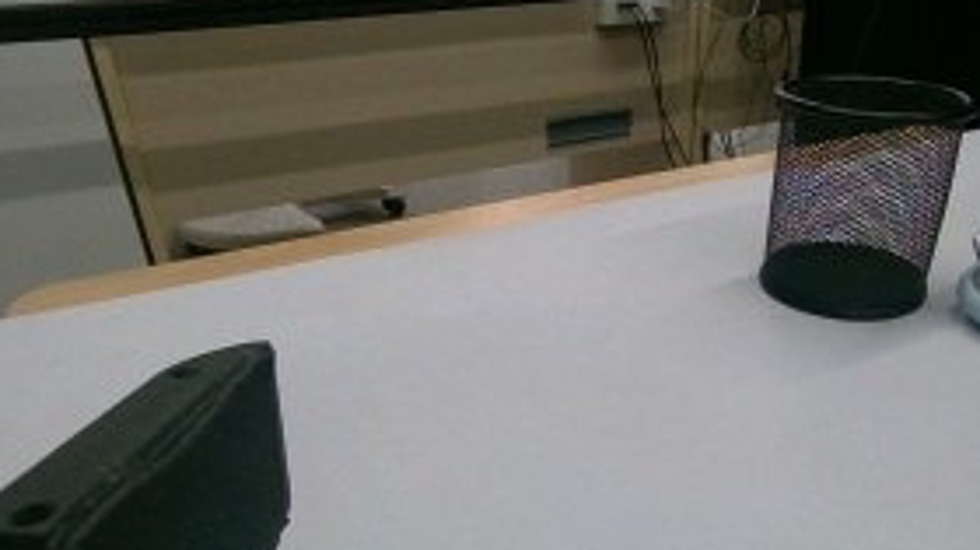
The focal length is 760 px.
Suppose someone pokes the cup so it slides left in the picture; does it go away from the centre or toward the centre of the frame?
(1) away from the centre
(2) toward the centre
2
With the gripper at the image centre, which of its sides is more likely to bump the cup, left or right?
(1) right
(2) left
1
